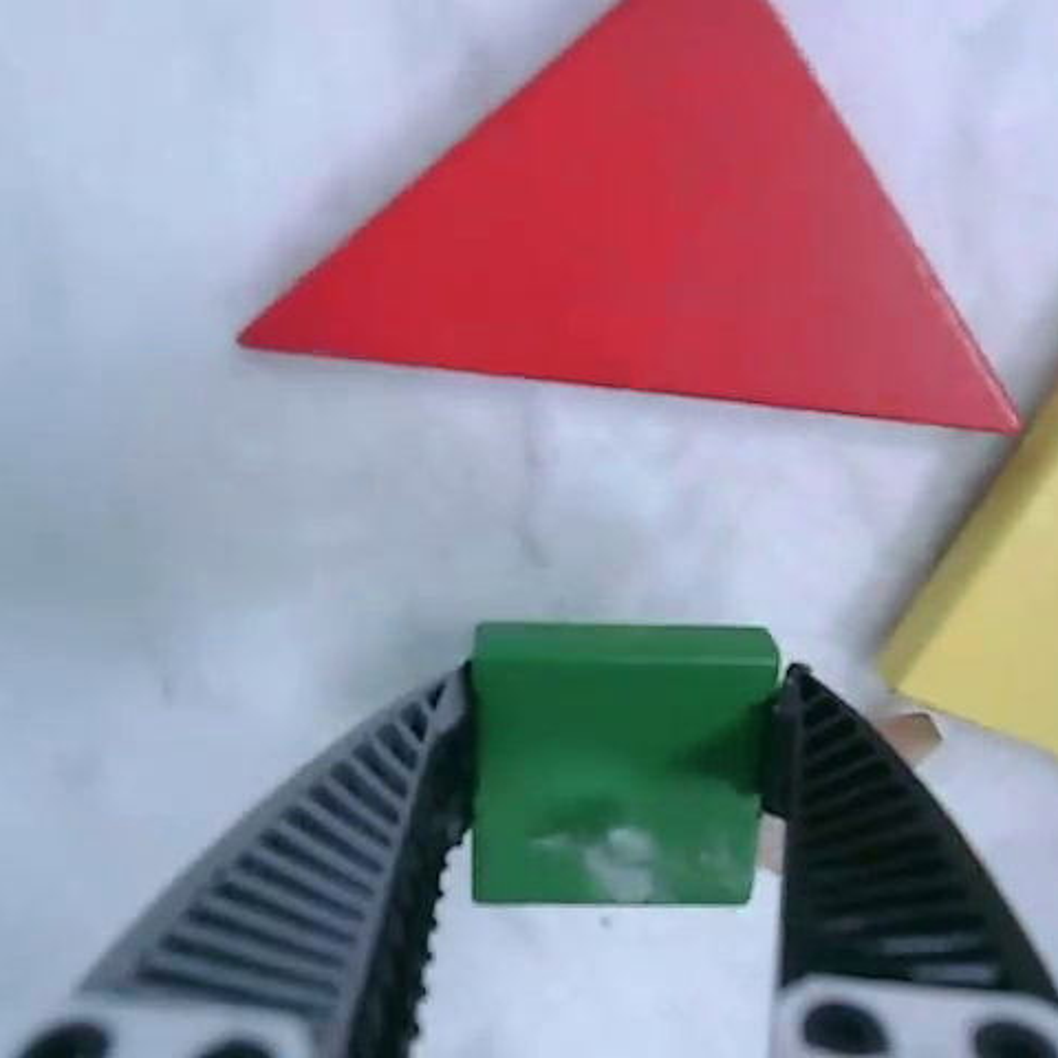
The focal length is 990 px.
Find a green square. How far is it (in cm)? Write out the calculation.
Pixel: (620, 732)
Opposite edges: (479, 763), (759, 763)
Apparent size = 759 − 479 = 280 px
True size ≈ 3.3 cm
Distance = focal length × true size ÷ apparent size = 990 × 3.3 ÷ 280 = 11.7 cm
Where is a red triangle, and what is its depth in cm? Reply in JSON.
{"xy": [671, 221], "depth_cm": 11.0}
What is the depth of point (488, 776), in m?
0.12
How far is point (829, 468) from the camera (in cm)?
13.2
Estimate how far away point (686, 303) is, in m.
0.11
